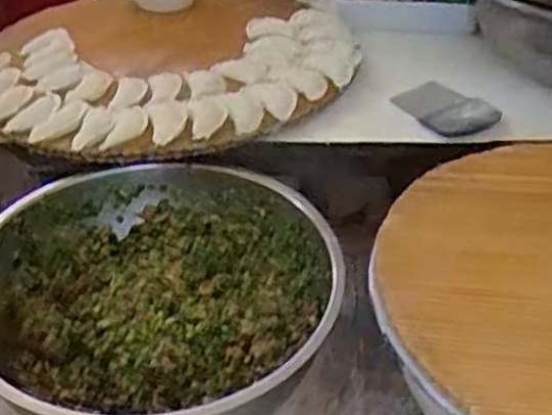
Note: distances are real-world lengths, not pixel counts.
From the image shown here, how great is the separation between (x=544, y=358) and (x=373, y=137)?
12.73 inches

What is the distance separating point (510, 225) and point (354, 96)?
0.255 meters

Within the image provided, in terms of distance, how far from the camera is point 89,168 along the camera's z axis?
723 millimetres

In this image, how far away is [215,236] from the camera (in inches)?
28.57

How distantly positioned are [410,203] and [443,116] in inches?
7.65

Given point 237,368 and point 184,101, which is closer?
point 237,368

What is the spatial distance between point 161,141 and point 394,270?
27.8 centimetres

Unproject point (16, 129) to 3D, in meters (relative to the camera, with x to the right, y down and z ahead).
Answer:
(-0.252, -0.076, 0.733)

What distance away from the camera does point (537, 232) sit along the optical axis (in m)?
0.572

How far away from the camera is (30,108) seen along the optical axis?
75.0cm

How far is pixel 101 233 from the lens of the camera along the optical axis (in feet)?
2.435

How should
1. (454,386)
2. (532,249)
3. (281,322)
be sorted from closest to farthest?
1. (454,386)
2. (532,249)
3. (281,322)

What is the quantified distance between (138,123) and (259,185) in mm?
133

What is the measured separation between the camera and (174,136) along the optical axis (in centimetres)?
71.2

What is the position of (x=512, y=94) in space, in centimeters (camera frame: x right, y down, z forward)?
(24.7, -11.8, 80.6)

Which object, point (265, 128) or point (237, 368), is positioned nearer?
point (237, 368)

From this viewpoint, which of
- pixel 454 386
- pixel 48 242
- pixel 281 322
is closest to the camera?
pixel 454 386

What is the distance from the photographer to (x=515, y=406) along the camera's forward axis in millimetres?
442

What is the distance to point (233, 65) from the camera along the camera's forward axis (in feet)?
2.668

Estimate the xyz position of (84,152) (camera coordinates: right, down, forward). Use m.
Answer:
(-0.180, -0.051, 0.709)

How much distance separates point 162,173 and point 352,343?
0.801 ft

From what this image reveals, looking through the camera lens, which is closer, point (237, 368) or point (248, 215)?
point (237, 368)

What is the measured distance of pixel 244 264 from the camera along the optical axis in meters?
0.690
